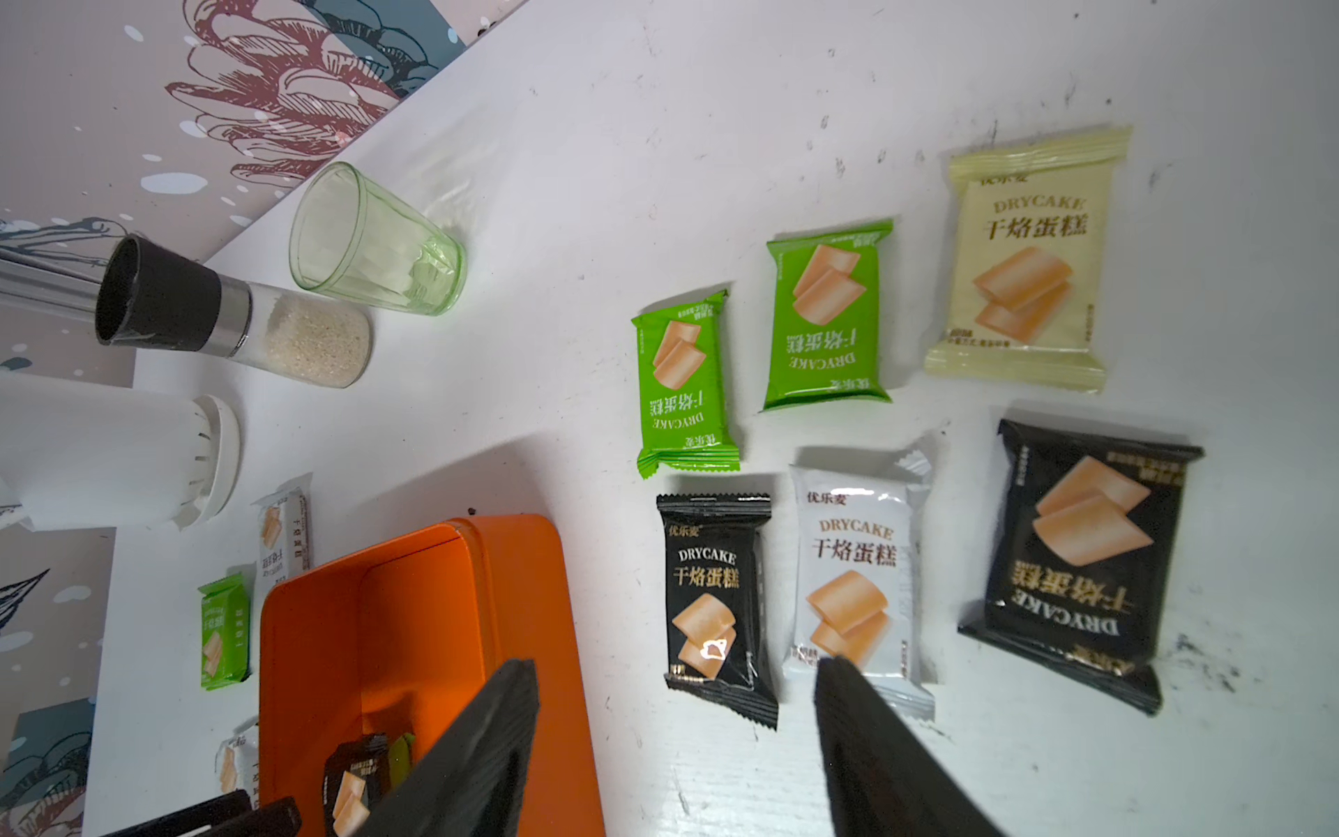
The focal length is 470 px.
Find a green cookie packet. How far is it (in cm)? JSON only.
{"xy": [825, 326], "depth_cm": 20.0}
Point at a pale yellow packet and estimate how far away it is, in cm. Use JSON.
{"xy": [1034, 193], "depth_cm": 17.3}
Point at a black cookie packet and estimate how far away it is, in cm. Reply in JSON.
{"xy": [1076, 585], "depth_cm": 15.3}
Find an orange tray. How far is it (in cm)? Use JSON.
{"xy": [388, 635], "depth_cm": 31.2}
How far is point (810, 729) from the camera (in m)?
0.20
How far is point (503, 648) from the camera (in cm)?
21.2
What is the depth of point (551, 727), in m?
0.22
